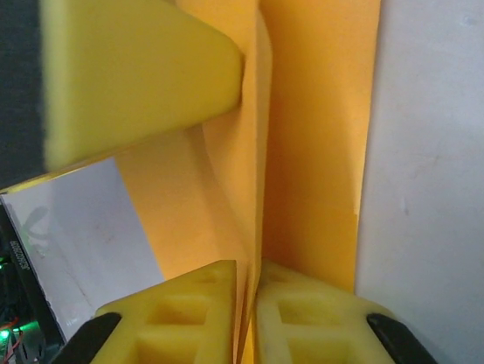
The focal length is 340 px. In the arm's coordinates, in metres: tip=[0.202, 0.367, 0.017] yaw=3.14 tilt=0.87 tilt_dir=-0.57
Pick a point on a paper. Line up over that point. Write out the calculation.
Paper: at (319, 101)
Where the gripper would land: (244, 276)
Offset right in the image ≈ 0.020 m
Offset up in the image ≈ 0.047 m
Image right, in the arm's axes = (cos(yaw), sin(yaw)) = (cos(3.14), sin(3.14)) = (-1.000, 0.002)
Image up, in the arm's axes = (-sin(yaw), cos(yaw)) = (-0.002, -1.000)
Move = offset right · image right + offset up · image up = 0.020 · (-1.000, 0.002) + 0.047 · (-0.002, -1.000) = (-0.020, -0.047) m
New position = tip + move = (0.202, 0.367) + (-0.020, -0.047) = (0.182, 0.320) m
Distance to move = √((-0.020)² + (-0.047)²) = 0.051 m
Lined up to begin with (within 0.02 m)? 0.051 ≥ 0.02, so no
